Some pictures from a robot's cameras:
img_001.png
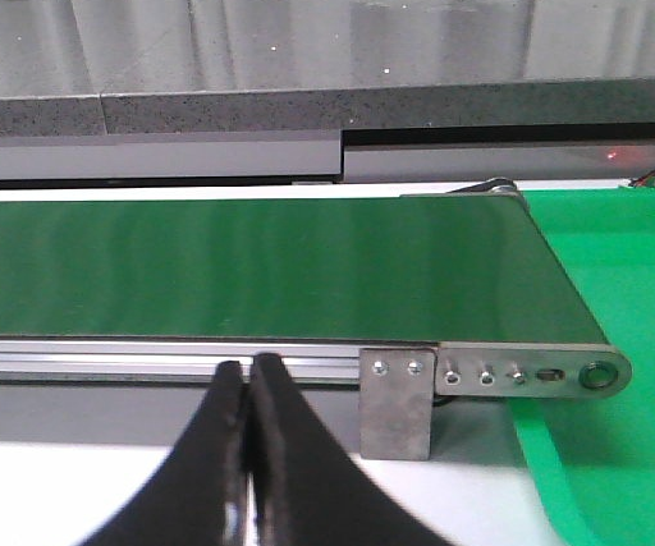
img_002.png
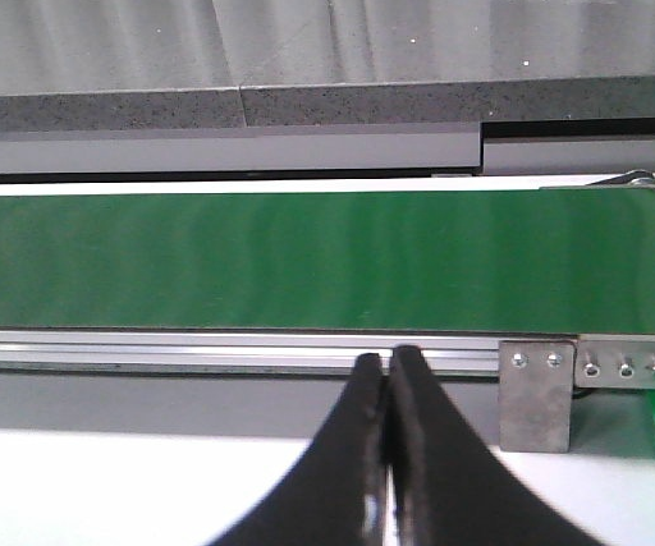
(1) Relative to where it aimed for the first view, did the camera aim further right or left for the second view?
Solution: Left.
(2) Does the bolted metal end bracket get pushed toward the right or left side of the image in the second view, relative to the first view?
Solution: Right.
